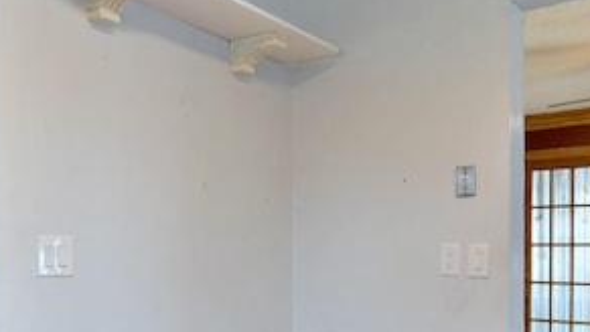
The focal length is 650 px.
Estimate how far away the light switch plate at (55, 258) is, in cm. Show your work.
Endpoints: (55, 234), (55, 276)
True size ~ 13.1 cm
Size in pixels = 276 - 234 = 42 px
Distance from the camera = focal length * true size / size in pixels = 650 * 13.1 / 42 = 202.7 cm
